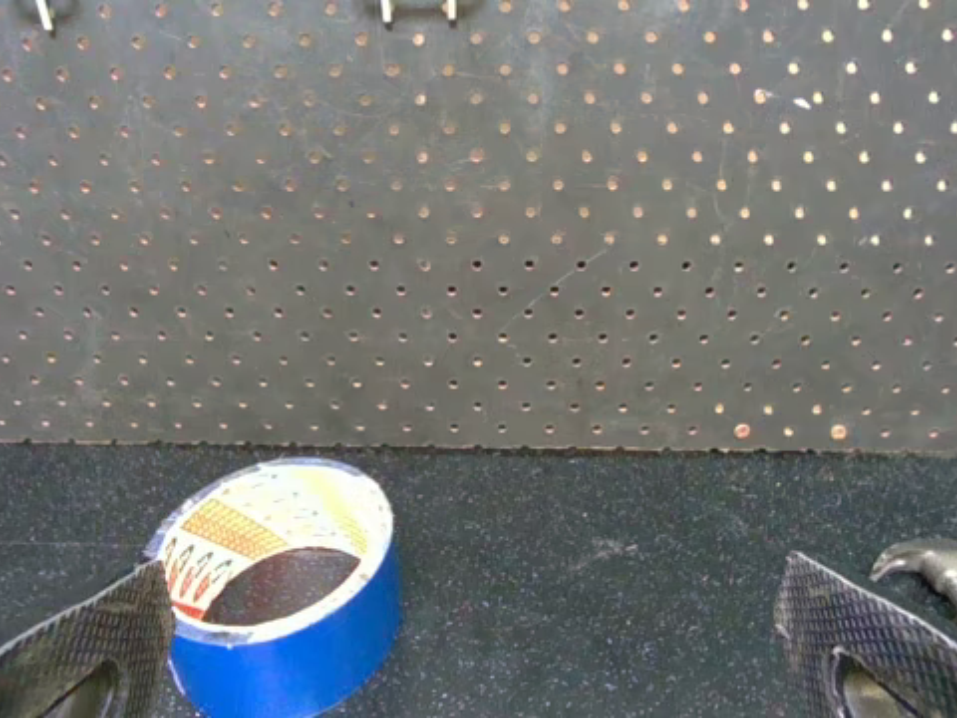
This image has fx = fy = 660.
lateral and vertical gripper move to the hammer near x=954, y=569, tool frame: Right 0.197 m, down 0.129 m
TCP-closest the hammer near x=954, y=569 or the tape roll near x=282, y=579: The tape roll
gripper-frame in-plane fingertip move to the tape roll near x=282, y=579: Left 0.088 m, down 0.145 m
